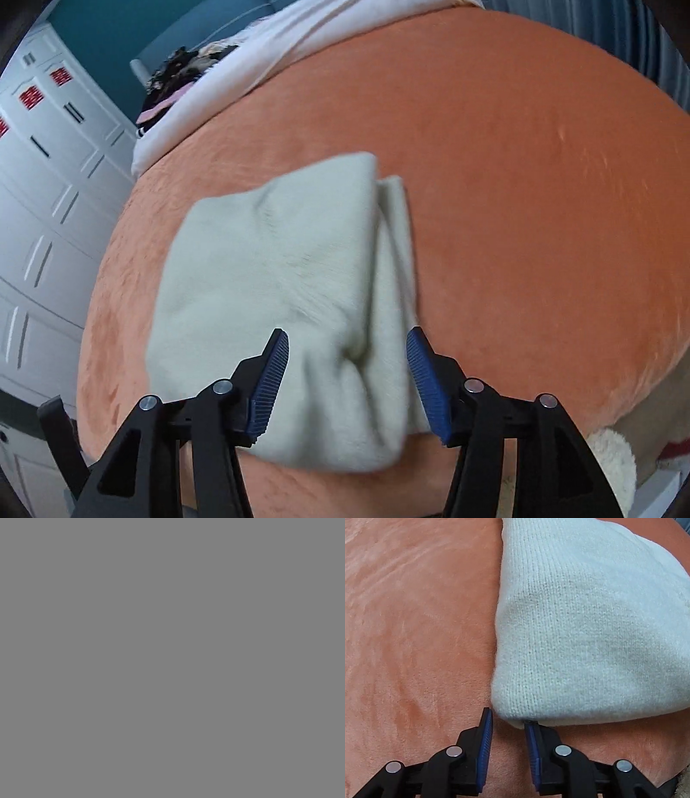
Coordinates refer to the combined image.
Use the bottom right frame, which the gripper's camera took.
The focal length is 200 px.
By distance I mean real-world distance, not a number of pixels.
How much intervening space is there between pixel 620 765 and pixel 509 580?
0.131 metres

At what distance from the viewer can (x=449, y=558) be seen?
19.4cm

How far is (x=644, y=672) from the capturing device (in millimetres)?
109

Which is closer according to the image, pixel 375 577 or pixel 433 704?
pixel 433 704

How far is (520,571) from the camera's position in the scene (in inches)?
5.25

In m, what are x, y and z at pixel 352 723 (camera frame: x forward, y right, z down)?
(0.111, -0.125, 0.050)

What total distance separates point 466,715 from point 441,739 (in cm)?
2.5

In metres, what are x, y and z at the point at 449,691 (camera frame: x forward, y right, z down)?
(0.138, -0.048, 0.024)

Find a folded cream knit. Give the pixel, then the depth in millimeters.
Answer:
[599,616], 112 millimeters

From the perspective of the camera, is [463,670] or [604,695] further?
[463,670]

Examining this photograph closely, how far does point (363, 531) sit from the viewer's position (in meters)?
0.206

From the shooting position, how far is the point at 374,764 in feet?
0.340

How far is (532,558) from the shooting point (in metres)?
0.134

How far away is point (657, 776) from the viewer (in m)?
0.138

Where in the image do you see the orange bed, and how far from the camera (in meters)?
(376,611), 0.153 meters

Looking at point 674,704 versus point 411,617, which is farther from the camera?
point 411,617

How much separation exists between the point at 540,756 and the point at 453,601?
146mm

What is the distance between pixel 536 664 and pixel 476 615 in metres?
0.084

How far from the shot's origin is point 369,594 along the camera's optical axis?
0.160m
